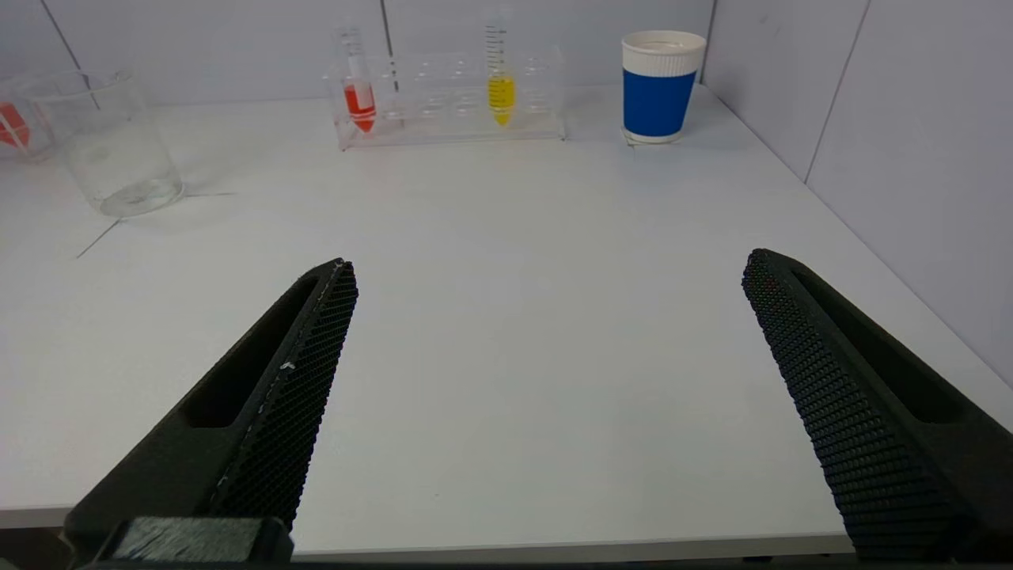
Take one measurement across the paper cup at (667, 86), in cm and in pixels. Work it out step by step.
True span ≈ 6.3 cm
Endpoints: (624, 86), (692, 86)
Span in pixels = 692 - 624 = 68 px
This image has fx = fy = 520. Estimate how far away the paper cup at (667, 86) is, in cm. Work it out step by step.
Distance from the camera = focal length · true span / span in pixels = 520 · 6.3 / 68 = 48.2 cm
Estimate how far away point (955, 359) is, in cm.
27.9
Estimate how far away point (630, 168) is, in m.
0.48
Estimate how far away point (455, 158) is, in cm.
50.8
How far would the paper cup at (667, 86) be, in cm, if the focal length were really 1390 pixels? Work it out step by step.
Distance from the camera = focal length · true span / span in pixels = 1390 · 6.3 / 68 = 128.8 cm
